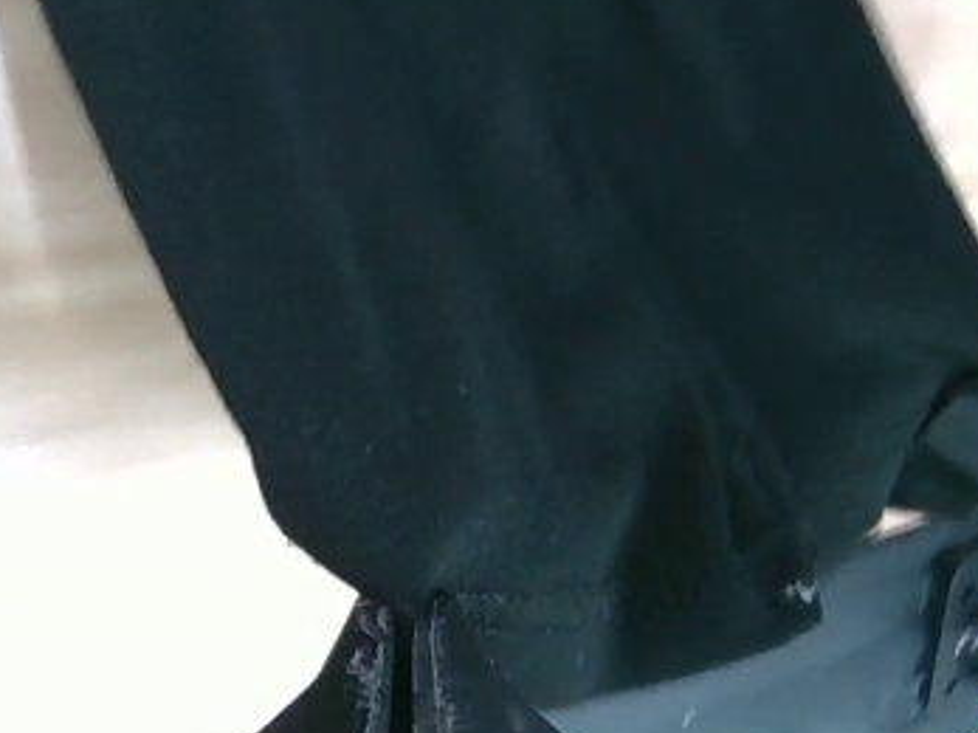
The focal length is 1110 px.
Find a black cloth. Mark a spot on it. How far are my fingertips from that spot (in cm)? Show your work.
Where the fingertips would meet: at (411, 621), depth ≈ 14.9 cm
Black cloth: at (582, 280), depth ≈ 22.0 cm
Forward = object depth − fingertip depth = 22.0 − 14.9 = 7.1 cm
Right of the fingertips ≈ 3.2 cm
Down from the fingertips ≈ -5.9 cm
Distance = √(forward² + right² + down²) = √(7.1² + 3.2² + (-5.9)²) = 9.8 cm
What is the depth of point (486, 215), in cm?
21.2
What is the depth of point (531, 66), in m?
0.211
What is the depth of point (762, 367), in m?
0.225
